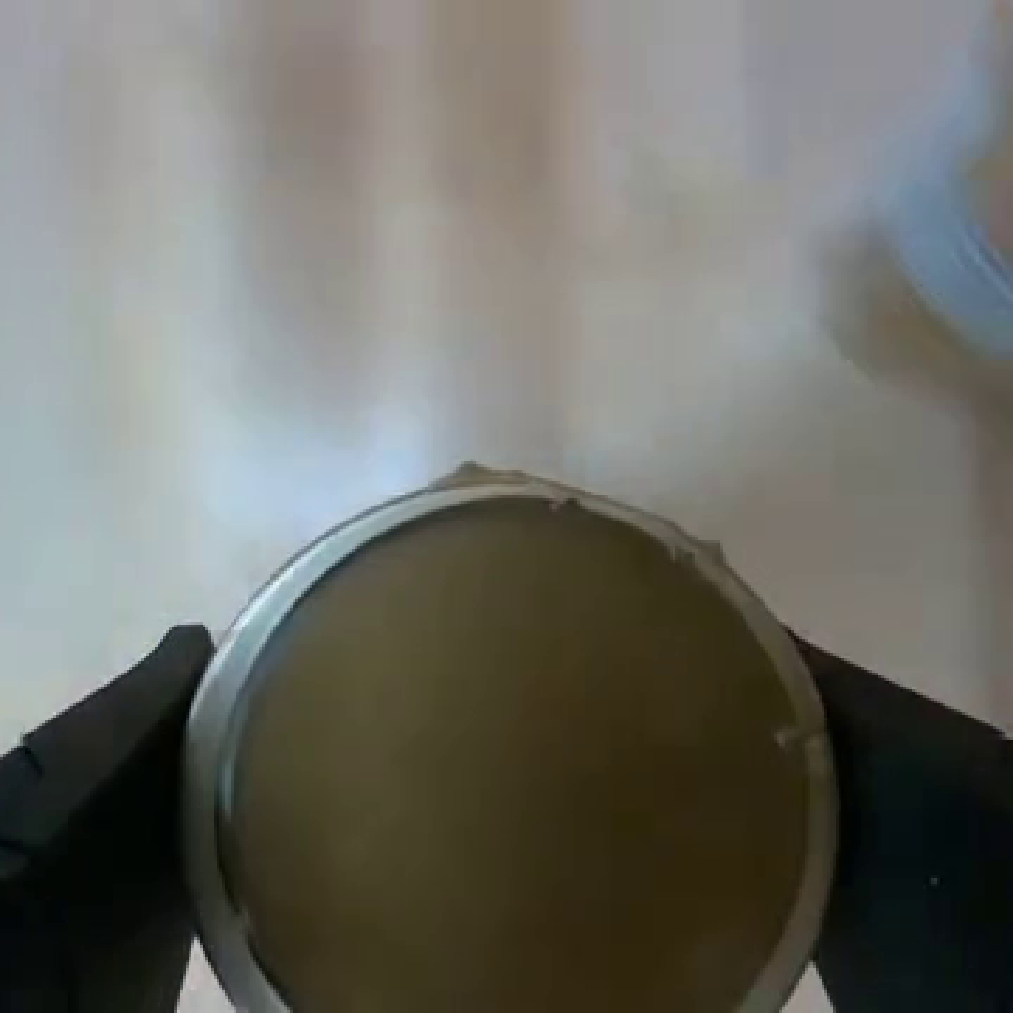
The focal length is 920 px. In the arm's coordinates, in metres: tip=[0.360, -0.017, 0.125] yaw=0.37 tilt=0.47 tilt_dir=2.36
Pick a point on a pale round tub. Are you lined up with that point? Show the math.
Pale round tub: pixel (510, 747)
Going straight down, the gripper lands at: (474, 674)
Offset right in the picture ≈ 0.007 m
Offset up in the picture ≈ -0.003 m
Picture right, in the arm's axes = (cos(yaw), sin(yaw)) = (cos(0.37), sin(0.37)) = (0.932, 0.362)
Picture up, in the arm's axes = (-sin(yaw), cos(yaw)) = (-0.362, 0.932)
Move = offset right * picture right + offset up * picture up = 0.007 * (0.932, 0.362) + (-0.003) * (-0.362, 0.932) = (0.008, 0.000) m
New position = tip + move = (0.360, -0.017) + (0.008, 0.000) = (0.368, -0.017) m
Length of the move = sqrt(0.008^2 + 0.000^2) = 0.008 m
Lined up (within 0.02 m)? 0.008 < 0.02, so yes
